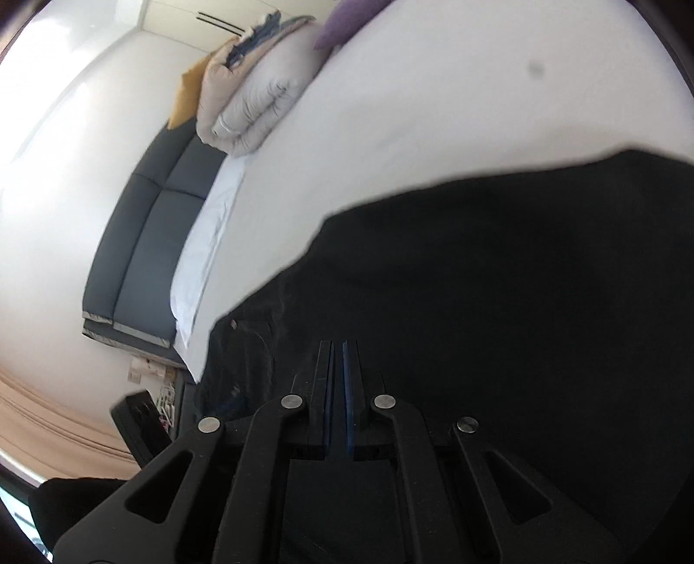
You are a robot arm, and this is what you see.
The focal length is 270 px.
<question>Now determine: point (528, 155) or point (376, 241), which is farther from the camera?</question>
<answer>point (376, 241)</answer>
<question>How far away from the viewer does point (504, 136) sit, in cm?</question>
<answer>13.6 centimeters</answer>
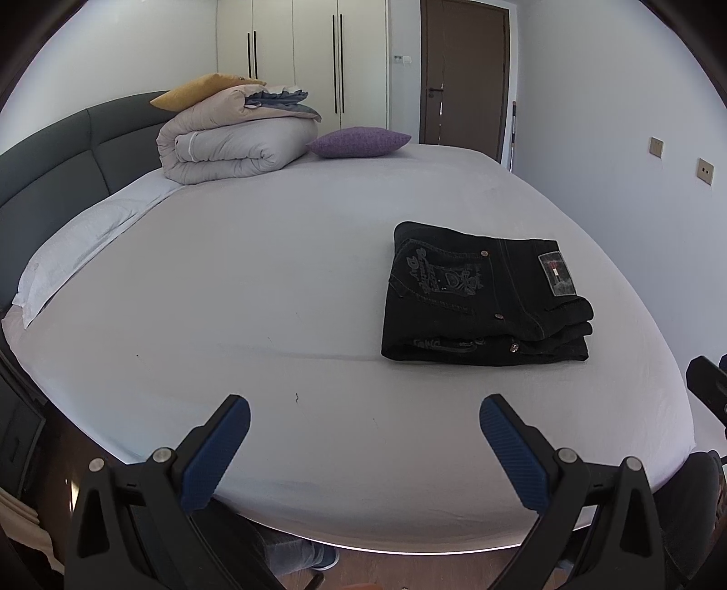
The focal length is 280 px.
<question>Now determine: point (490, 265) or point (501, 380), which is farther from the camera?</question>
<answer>point (490, 265)</answer>
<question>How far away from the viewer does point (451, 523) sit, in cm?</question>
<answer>14.0 centimeters</answer>
